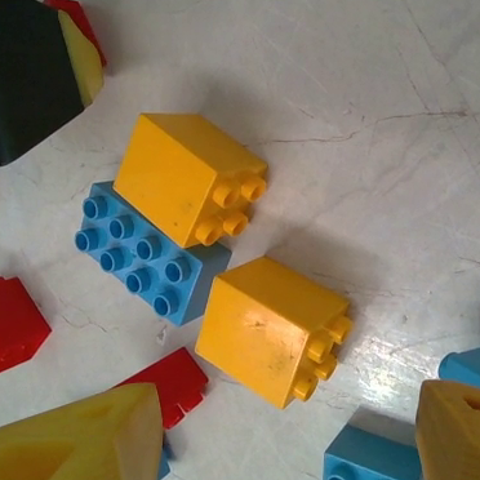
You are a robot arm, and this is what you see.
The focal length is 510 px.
**In this gripper camera view, is the yellow brick at <272, 328> too wide to fit between fingers that open to 3 cm? (yes/no)**
yes

**Horizontally, relative to the yellow brick at <272, 328>, is the blue brick at <146, 250> left or right in the picture?**
left

**With respect to the image's vertical axis, is the blue brick at <146, 250> displaced down or up from the yellow brick at <272, 328>?**
up

